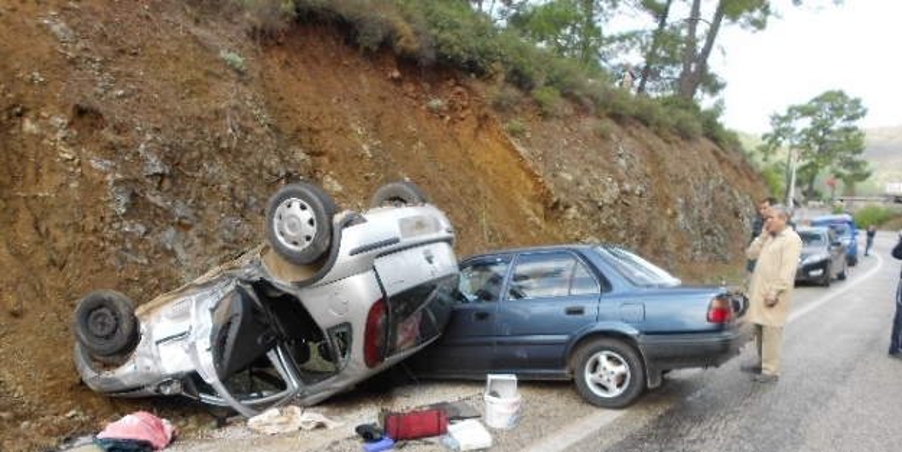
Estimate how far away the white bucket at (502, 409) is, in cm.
529.7
